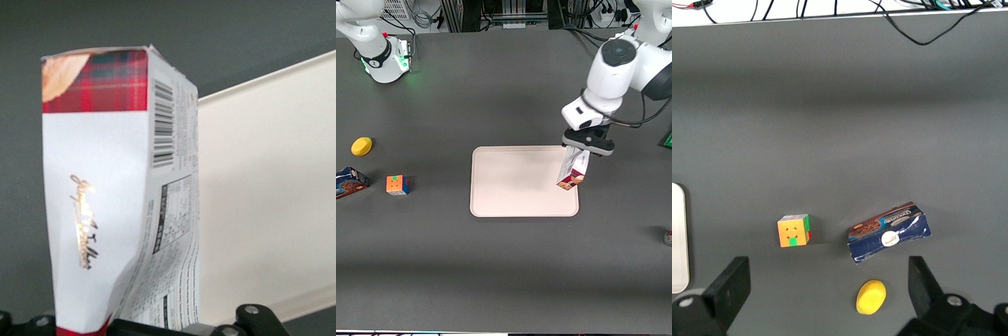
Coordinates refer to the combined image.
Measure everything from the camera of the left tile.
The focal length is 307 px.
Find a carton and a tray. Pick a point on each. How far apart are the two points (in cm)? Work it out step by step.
Carton: at (111, 198), depth ≈ 9.9 cm
Tray: at (285, 198), depth ≈ 36.1 cm
Difference in the image plane ≈ 19.0 cm
Depth difference = 36.1 - 9.9 = 26.2 cm
Straight-line distance = sqrt(difference in the image plane^2 + depth difference^2) = sqrt(19.0^2 + 26.2^2) = 32.4 cm
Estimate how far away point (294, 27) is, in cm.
37.7
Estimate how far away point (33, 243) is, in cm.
36.7
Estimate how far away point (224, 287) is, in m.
0.353
